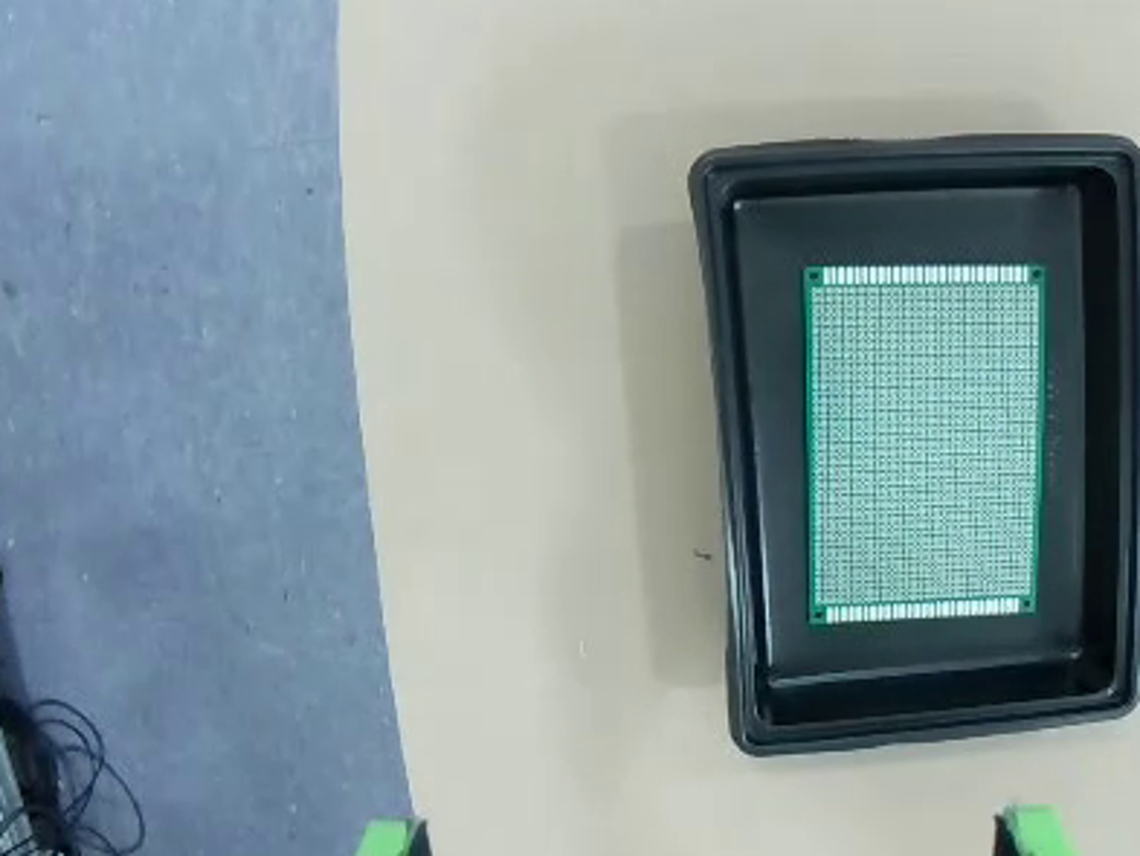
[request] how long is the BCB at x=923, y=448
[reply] 11.8 centimeters
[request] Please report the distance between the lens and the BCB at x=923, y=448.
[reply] 33.8 centimeters
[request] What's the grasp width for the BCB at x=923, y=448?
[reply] 7.9 centimeters
